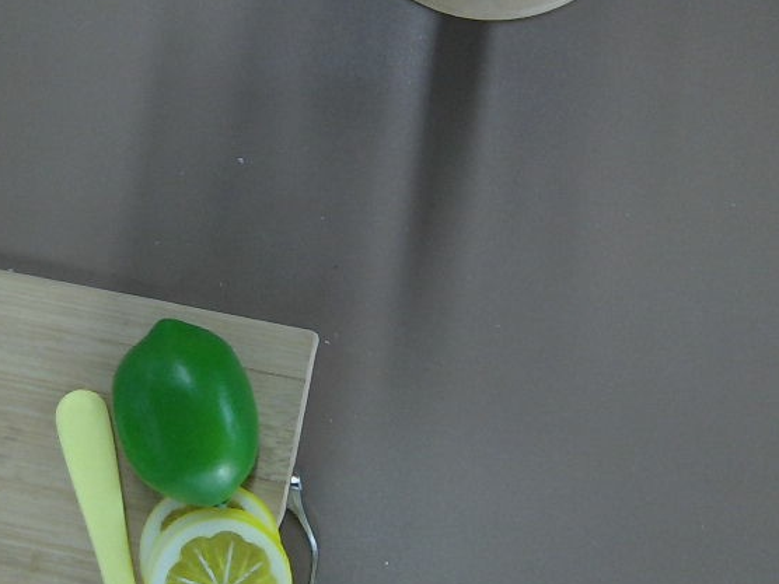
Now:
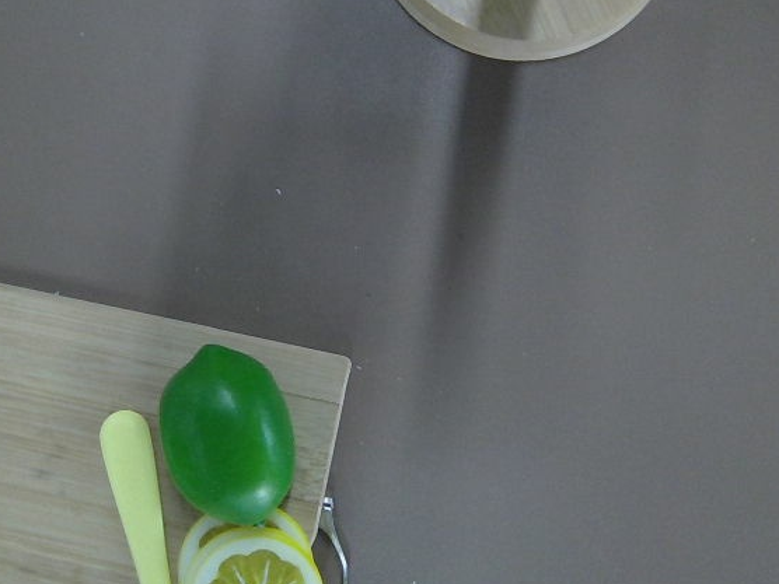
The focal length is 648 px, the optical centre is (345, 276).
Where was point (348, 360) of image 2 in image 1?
[315, 335]
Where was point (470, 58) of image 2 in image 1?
[438, 17]
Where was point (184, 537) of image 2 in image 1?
[145, 519]
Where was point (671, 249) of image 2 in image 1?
[650, 215]
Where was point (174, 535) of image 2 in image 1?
[135, 518]
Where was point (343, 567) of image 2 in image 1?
[313, 548]
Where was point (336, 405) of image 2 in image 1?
[303, 381]
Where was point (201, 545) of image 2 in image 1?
[162, 528]
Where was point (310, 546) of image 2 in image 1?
[277, 527]
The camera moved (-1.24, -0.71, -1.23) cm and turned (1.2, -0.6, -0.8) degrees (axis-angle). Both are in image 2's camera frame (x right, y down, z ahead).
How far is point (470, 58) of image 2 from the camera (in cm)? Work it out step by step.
Same point in image 1: (438, 17)
Lens distortion: small
Corrected for the turn = (438, 17) rotated by (-1.2, 0.6, 0.8) degrees = (448, 34)
Disparity in y = 34 - 58 = -24 px
Pixels from centre = 34 - 276 = -242 px
Depth = (focal length * move down - pixels from centre * move ahead) / disparity = (648 * (-0.71) - (-242) * (-1.23)) / (-24) = (-460.08 - 297.66) / (-24) = -757.74 / (-24) = 31.6 cm
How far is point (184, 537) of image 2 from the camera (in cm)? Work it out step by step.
Same point in image 1: (145, 519)
Lens distortion: small
Corrected for the turn = (145, 519) rotated by (-1.2, 0.6, 0.8) degrees = (147, 531)
Disparity in x = 147 - 184 = -37 px
Pixels from centre = 147 - 345 = -198 px
Depth = (focal length * move right - pixels from centre * move ahead) / disparity = (648 * (-1.24) - (-198) * (-1.23)) / (-37) = (-803.52 - 243.54) / (-37) = -1047.06 / (-37) = 28.3 cm
